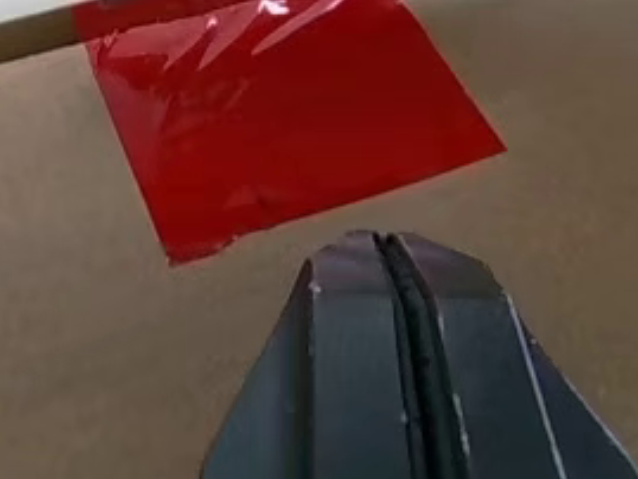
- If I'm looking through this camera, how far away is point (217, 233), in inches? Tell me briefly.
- Along the camera's viewing axis, point (217, 233) is 4.8 in out.
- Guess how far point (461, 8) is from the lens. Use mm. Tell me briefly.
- The depth of point (461, 8) is 150 mm.
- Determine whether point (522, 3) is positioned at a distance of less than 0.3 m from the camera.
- yes
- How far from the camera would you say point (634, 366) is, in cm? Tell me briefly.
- Point (634, 366) lies at roughly 11.3 cm from the camera.
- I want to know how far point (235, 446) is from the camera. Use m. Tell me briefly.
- The range from the camera to point (235, 446) is 0.069 m.
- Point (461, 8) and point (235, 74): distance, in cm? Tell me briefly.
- The distance of point (461, 8) from point (235, 74) is about 3.9 cm.
